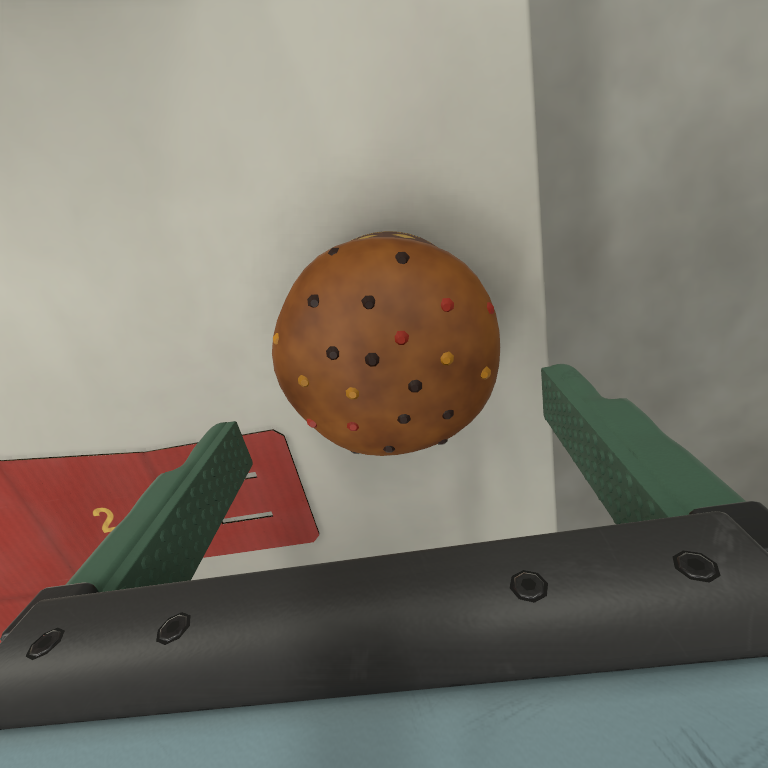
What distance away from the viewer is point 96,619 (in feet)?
0.21

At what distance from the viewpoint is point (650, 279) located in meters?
1.06

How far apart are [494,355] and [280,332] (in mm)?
90

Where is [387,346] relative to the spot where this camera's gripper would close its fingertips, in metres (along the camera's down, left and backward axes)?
(-0.027, 0.000, -0.005)

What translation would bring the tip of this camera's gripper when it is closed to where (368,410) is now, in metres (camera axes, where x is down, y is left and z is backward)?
(-0.002, 0.008, -0.017)

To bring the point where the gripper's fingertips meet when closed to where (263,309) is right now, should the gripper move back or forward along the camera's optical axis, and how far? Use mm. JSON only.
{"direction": "forward", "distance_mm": 94}

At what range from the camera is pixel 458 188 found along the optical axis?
0.22m

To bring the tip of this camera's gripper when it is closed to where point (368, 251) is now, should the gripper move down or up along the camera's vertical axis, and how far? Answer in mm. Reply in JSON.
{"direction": "up", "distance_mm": 63}

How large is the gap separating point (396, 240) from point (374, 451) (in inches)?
3.62

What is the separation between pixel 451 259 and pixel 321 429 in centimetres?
9.2

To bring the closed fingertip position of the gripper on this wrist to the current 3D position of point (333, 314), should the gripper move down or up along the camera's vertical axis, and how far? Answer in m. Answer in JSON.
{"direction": "up", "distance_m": 0.039}

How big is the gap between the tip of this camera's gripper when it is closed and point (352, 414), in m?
0.02

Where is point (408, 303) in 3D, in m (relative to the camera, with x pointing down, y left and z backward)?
(-0.030, -0.009, -0.154)

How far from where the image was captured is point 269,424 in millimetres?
279

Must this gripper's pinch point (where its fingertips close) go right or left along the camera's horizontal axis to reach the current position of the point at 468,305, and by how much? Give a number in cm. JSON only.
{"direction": "right", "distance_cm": 3.1}

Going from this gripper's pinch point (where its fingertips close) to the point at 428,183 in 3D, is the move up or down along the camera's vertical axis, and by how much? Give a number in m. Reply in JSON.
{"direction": "up", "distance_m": 0.118}

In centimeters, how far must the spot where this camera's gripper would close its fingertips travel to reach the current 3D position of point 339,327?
3.9

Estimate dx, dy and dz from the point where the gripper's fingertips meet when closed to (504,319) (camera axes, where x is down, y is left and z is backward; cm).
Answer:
(-5.1, -7.0, -9.3)

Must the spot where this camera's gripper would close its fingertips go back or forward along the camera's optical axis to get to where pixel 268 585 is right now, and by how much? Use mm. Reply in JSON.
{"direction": "back", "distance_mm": 89}

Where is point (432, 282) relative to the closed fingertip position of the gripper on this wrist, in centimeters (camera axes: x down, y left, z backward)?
(-5.1, -1.7, -0.4)
